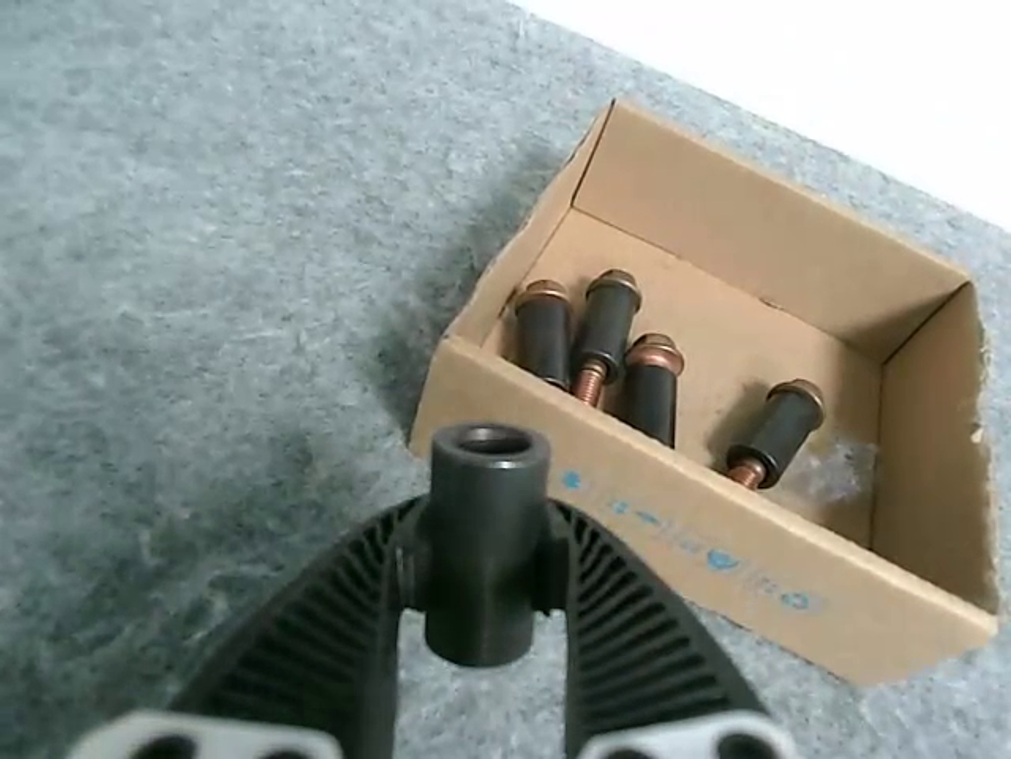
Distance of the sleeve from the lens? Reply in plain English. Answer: Looks like 105 millimetres.
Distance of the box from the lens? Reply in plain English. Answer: Looks like 186 millimetres.
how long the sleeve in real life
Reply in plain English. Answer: It's about 39 millimetres long.
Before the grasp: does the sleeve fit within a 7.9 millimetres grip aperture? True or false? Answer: false
